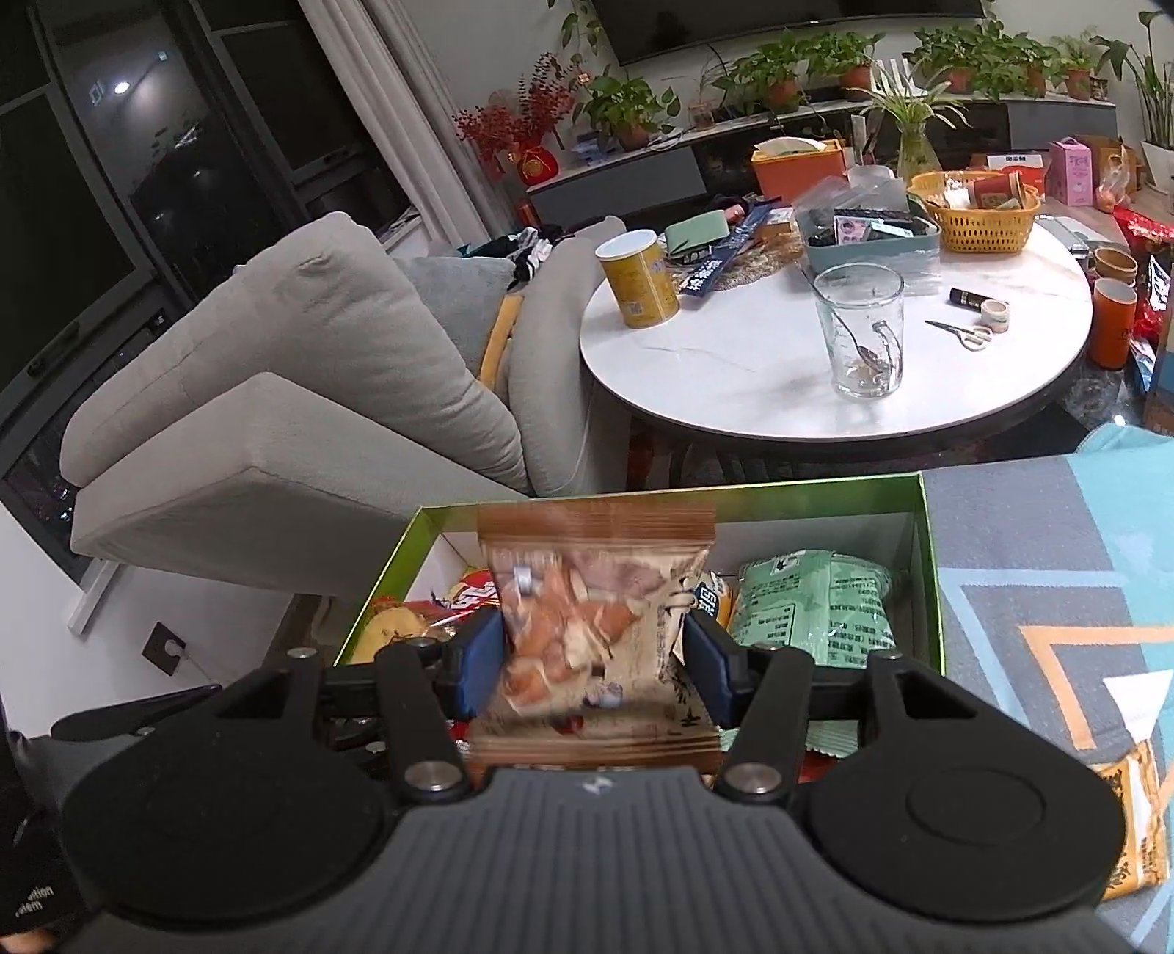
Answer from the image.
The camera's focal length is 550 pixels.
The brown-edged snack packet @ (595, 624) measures 0.049 meters across.
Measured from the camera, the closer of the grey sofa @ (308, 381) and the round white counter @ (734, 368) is the grey sofa.
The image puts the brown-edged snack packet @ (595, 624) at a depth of 0.134 meters.
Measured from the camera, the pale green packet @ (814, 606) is 0.174 meters away.
